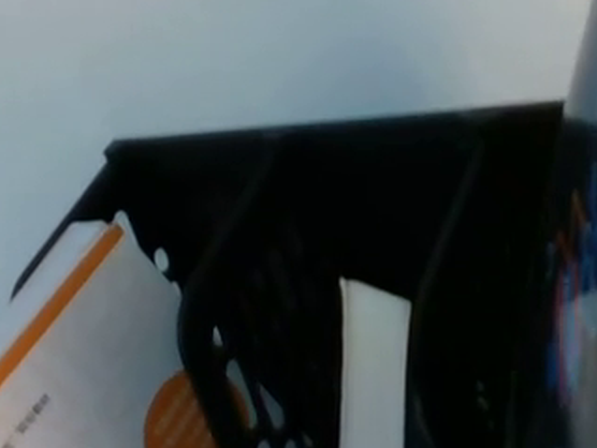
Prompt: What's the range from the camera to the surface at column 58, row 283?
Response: Approx. 398 mm

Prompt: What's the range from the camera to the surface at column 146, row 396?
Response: Approx. 413 mm

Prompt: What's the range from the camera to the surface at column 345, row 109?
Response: Approx. 398 mm

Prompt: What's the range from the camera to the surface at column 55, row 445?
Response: Approx. 388 mm

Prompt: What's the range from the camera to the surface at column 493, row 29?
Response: Approx. 349 mm

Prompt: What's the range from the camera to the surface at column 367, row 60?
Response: Approx. 374 mm

